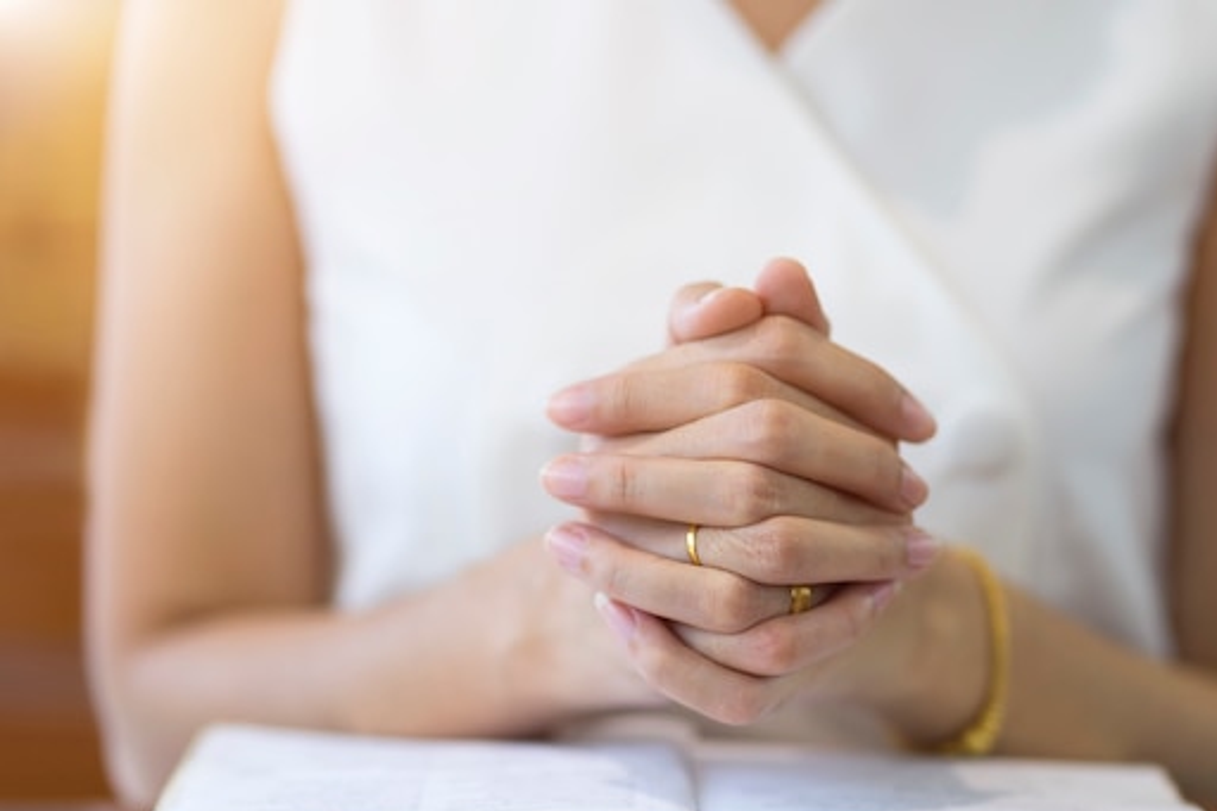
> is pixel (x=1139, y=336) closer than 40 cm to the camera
No
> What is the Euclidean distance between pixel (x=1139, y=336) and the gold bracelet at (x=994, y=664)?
152 mm
